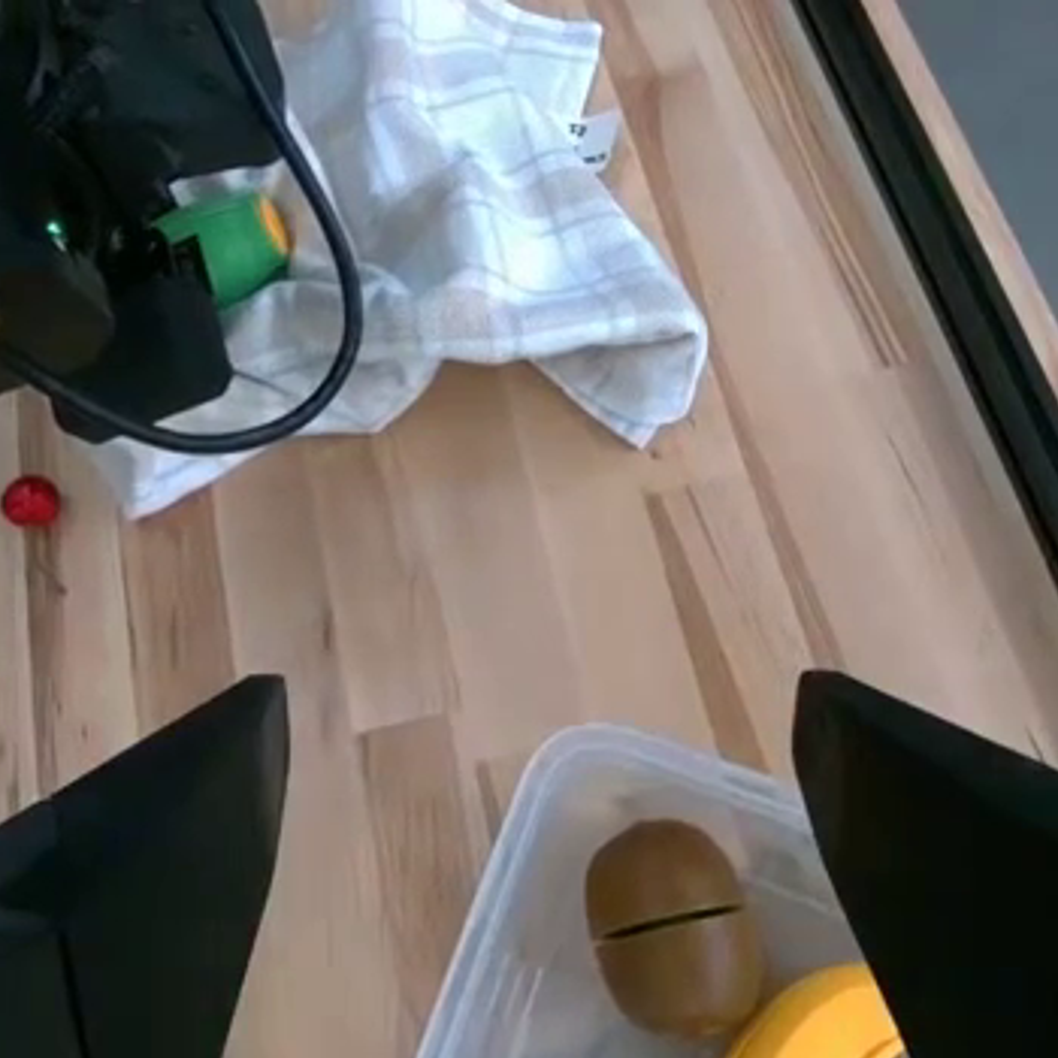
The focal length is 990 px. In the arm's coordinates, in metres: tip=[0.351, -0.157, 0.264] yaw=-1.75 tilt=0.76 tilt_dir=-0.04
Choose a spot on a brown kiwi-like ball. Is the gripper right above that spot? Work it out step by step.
Brown kiwi-like ball: pixel (657, 905)
Where the gripper would land: (582, 870)
Offset right in the image ≈ 0.023 m
Offset up in the image ≈ -0.012 m
Image right, in the arm's axes = (cos(yaw), sin(yaw)) = (cos(-1.75), sin(-1.75)) = (-0.178, -0.984)
Image up, in the arm's axes = (-sin(yaw), cos(yaw)) = (0.984, -0.178)
Move = offset right · image right + offset up · image up = 0.023 · (-0.178, -0.984) + (-0.012) · (0.984, -0.178) = (-0.016, -0.020) m
Goal = tip + move = (0.351, -0.157) + (-0.016, -0.020) = (0.335, -0.177) m
Length of the move = √((-0.016)² + (-0.020)²) = 0.026 m
Lined up (within 0.02 m)? 0.026 ≥ 0.02, so no
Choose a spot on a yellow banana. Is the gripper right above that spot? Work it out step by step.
Yellow banana: pixel (820, 1035)
Where the gripper would land: (582, 870)
Offset right in the image ≈ 0.071 m
Offset up in the image ≈ -0.049 m
Image right, in the arm's axes = (cos(yaw), sin(yaw)) = (cos(-1.75), sin(-1.75)) = (-0.178, -0.984)
Image up, in the arm's axes = (-sin(yaw), cos(yaw)) = (0.984, -0.178)
Move = offset right · image right + offset up · image up = 0.071 · (-0.178, -0.984) + (-0.049) · (0.984, -0.178) = (-0.061, -0.061) m
Goal = tip + move = (0.351, -0.157) + (-0.061, -0.061) = (0.290, -0.218) m
Length of the move = √((-0.061)² + (-0.061)²) = 0.086 m
Lined up (within 0.02 m)? 0.086 ≥ 0.02, so no
